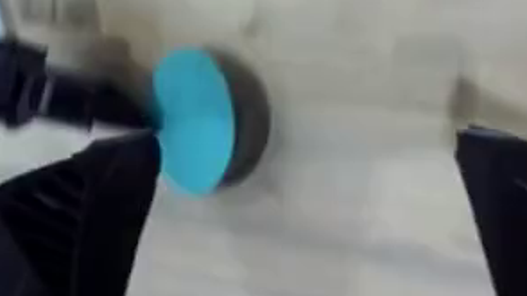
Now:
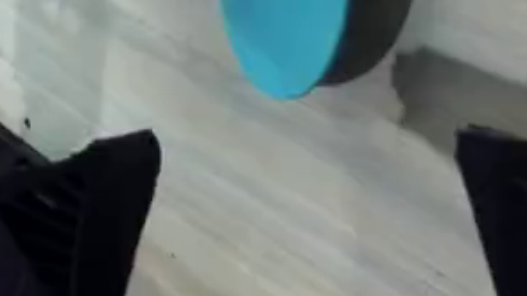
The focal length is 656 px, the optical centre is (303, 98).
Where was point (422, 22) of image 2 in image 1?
[279, 131]
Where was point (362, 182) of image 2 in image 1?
[265, 244]
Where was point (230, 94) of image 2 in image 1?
[166, 215]
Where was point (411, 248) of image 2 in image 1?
[304, 278]
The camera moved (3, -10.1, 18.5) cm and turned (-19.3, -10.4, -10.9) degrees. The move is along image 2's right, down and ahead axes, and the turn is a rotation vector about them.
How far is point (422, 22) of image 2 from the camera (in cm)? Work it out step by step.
Same point in image 1: (279, 131)
Lens distortion: small
With the camera's turn undone = (279, 131) rotated by (19.3, 10.4, 10.9) degrees = (417, -89)
Disparity in y = -89 - 22 = -111 px
Pixels from centre = -89 - 98 = -187 px
Depth = (focal length * move down - pixels from centre * move ahead) / disparity = (656 * (-10.1) - (-187) * 18.5) / (-111) = (-6625.6 - (-3459.5)) / (-111) = -3166.1 / (-111) = 28.5 cm
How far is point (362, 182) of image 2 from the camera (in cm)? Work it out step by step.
Same point in image 1: (265, 244)
Lens distortion: small
With the camera's turn undone = (265, 244) rotated by (19.3, 10.4, 10.9) degrees = (379, 23)
Disparity in y = 23 - 182 = -159 px
Pixels from centre = 23 - 98 = -75 px
Depth = (focal length * move down - pixels from centre * move ahead) / disparity = (656 * (-10.1) - (-75) * 18.5) / (-159) = (-6625.6 - (-1387.5)) / (-159) = -5238.1 / (-159) = 32.9 cm
